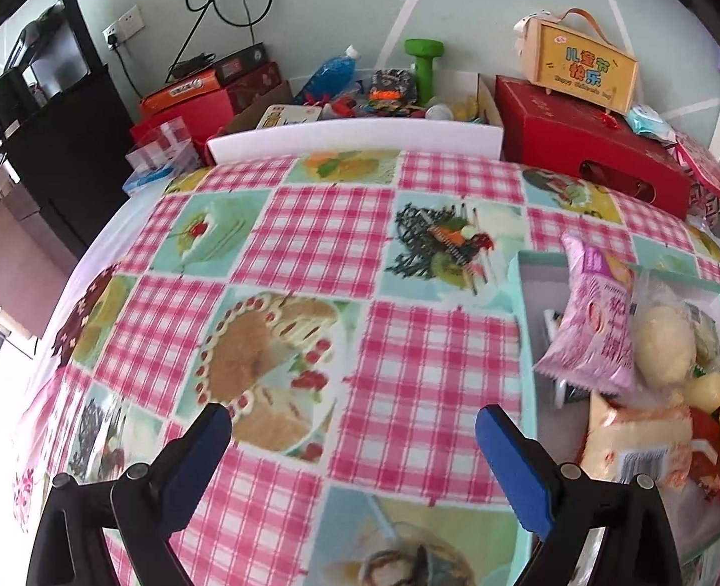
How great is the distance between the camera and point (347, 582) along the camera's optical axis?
113 millimetres

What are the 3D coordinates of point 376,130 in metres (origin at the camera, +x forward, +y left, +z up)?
(0.336, -0.020, 0.197)

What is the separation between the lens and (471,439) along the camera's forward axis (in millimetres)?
157

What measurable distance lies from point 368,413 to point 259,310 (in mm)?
115

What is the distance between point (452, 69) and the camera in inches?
18.70

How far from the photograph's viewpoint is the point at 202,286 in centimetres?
25.3

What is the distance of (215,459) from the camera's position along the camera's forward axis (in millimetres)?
86

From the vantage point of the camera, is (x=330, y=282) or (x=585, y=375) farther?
(x=330, y=282)

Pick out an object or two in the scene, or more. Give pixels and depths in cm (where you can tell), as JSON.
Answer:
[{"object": "tray", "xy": [528, 297]}, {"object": "black cabinet", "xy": [53, 142]}, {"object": "pink pack", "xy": [593, 327], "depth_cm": 12.1}]

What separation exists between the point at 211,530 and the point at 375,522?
0.346ft

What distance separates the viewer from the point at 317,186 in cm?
30.1

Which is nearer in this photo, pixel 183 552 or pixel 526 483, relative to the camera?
pixel 526 483

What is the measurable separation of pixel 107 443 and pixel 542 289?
1.240 ft

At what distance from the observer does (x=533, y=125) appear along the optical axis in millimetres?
316

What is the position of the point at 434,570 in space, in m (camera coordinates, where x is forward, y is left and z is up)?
(0.112, -0.043, -0.148)

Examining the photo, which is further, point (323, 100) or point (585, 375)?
point (323, 100)

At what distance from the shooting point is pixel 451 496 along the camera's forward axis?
0.453ft

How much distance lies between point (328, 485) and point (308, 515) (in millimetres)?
22
